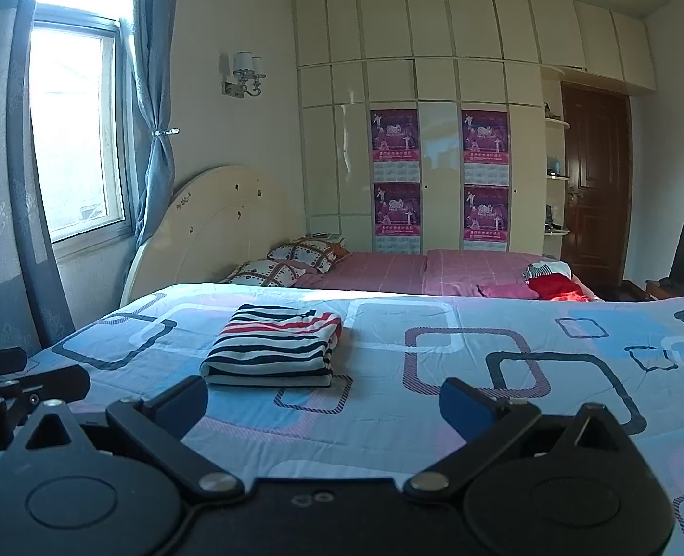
Seen from the camera, the spot at 139,237 lies at a depth of 1.28 m.
Comparing the spot at 375,211 and the spot at 83,59, the more distant object is the spot at 375,211.
Along the camera's viewing axis, the spot at 59,387 is 0.24 m out.
The distance from the spot at 59,387 to the spot at 375,211 is 2.87 m.
The estimated depth of the spot at 268,281 from the camera is 1.59 m.
Relative to the camera, the spot at 582,112 sits at a depth of 2.64 m.
In the real scene, the spot at 268,281 and the spot at 83,59 are separated by 1.34 m, point to point.
